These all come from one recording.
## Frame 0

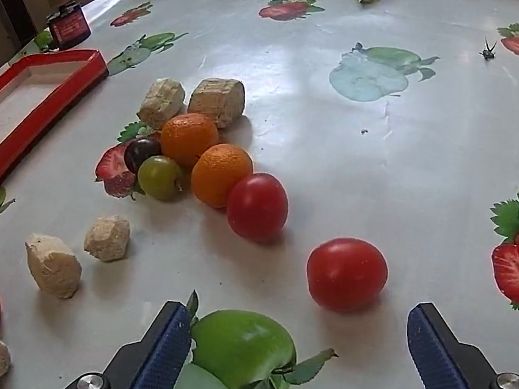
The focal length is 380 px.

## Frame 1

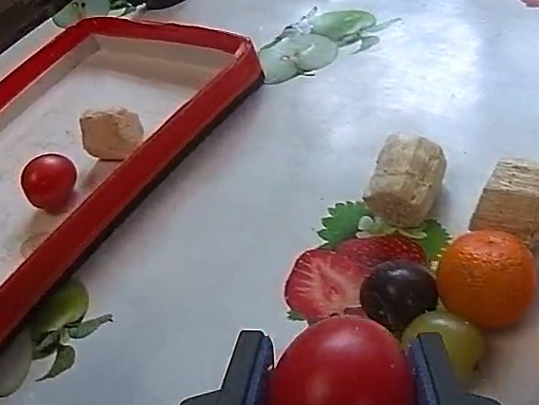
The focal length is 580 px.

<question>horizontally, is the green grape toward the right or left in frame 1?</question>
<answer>Right.</answer>
